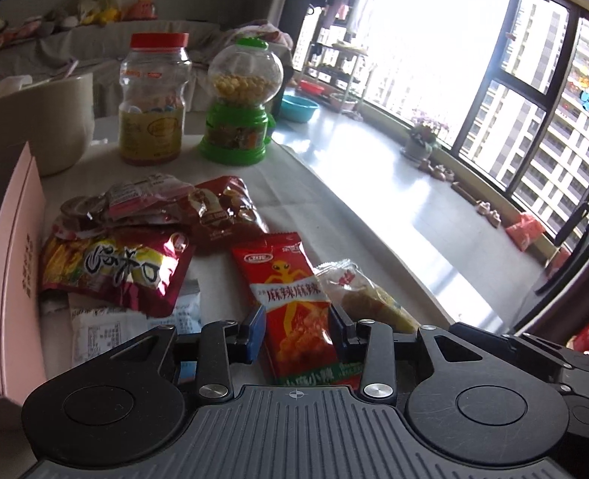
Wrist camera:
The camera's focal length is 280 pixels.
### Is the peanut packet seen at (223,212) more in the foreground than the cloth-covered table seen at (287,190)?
yes

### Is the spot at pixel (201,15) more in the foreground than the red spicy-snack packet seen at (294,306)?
no

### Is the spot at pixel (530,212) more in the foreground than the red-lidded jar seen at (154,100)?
no

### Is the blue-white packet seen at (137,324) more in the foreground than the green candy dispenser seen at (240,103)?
yes

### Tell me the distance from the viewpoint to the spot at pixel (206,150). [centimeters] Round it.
I'd say 31 cm.

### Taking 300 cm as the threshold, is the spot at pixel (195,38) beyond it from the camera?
no

